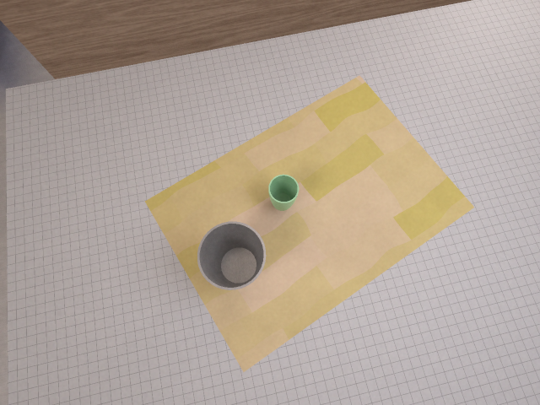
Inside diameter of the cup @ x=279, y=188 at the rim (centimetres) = 4.2
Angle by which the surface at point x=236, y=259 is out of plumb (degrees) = 90
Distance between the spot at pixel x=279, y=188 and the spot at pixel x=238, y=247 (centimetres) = 11.8
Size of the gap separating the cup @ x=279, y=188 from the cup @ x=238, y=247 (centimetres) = 6.5
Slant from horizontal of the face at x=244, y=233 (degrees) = 83
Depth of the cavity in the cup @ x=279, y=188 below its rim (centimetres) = 6.4
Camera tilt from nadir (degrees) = 17
